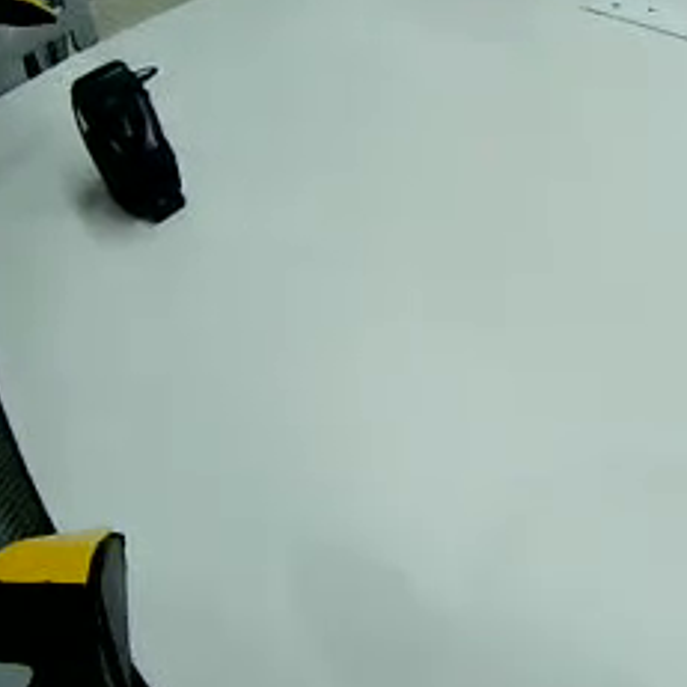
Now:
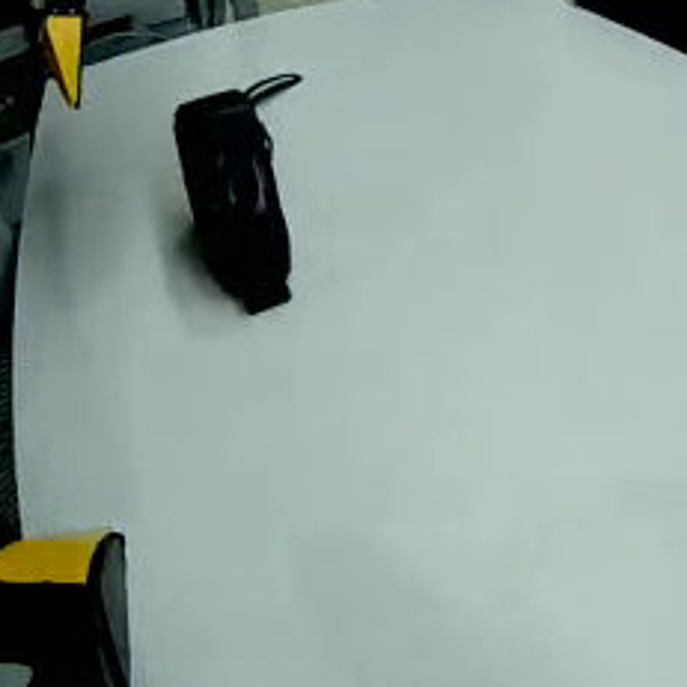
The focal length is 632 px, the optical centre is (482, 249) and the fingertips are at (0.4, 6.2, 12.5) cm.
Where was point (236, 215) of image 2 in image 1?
[133, 150]
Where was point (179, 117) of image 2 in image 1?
[73, 88]
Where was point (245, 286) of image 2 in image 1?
[150, 205]
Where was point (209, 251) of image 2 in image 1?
[115, 188]
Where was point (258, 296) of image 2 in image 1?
[160, 209]
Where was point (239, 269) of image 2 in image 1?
[142, 195]
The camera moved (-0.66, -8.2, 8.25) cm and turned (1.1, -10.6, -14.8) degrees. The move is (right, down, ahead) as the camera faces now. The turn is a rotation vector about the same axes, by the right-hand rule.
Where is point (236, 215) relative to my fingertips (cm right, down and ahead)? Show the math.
Same point in image 1: (133, 150)
Lens distortion: too large to triangulate
Depth ≈ 28.6 cm
Right of the camera ≈ -11.8 cm
Down from the camera ≈ -1.6 cm
Offset = (right, down, depth) - fingertips = (-11.8, -1.6, 28.6) - (0.4, 6.2, 12.5) = (-12.2, -7.8, 16.1) cm
Between the fingers? no
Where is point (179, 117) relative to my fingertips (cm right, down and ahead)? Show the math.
Same point in image 1: (73, 88)
Lens distortion: too large to triangulate
Depth ≈ 29.2 cm
Right of the camera ≈ -15.5 cm
Down from the camera ≈ -6.7 cm
Offset = (right, down, depth) - fingertips = (-15.5, -6.7, 29.2) - (0.4, 6.2, 12.5) = (-15.9, -12.9, 16.7) cm
Between the fingers? no
